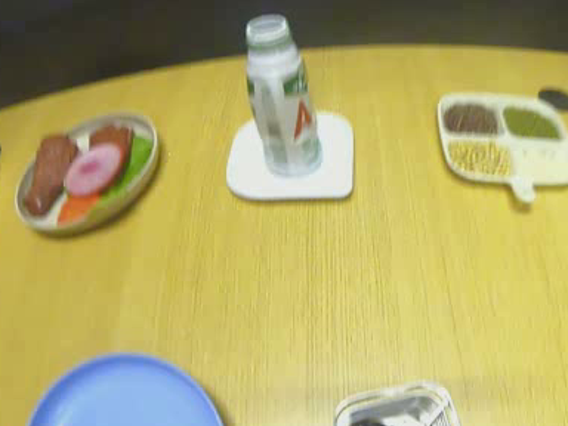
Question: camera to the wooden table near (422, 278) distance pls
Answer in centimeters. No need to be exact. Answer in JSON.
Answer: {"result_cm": 42}

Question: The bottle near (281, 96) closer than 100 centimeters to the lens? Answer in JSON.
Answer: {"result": true}

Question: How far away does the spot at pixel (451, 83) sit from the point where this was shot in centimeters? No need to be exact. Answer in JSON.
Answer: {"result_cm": 59}

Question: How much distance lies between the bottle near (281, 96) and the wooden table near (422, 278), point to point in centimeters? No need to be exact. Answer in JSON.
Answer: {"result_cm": 23}

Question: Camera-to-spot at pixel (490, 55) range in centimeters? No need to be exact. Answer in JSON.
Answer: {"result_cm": 62}

